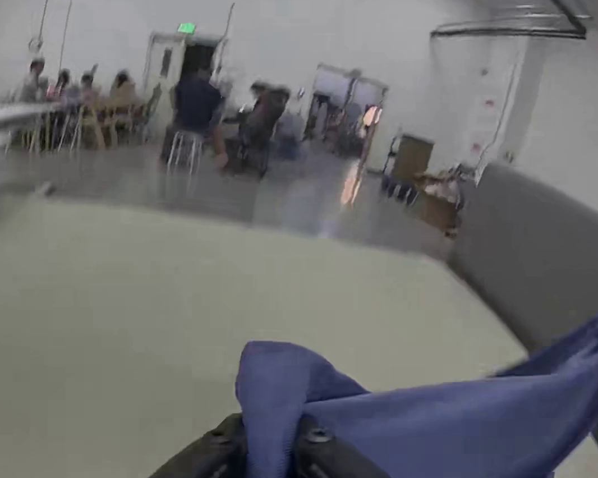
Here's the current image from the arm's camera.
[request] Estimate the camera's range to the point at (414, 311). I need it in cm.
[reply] About 93.2 cm.
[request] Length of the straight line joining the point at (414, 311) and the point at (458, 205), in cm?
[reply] About 385.0 cm.
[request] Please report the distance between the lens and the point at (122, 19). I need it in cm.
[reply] About 487.6 cm.
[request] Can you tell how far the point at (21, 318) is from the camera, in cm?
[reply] About 47.2 cm.
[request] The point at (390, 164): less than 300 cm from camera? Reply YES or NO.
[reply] NO.
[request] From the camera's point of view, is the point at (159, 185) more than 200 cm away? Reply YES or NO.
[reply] YES.
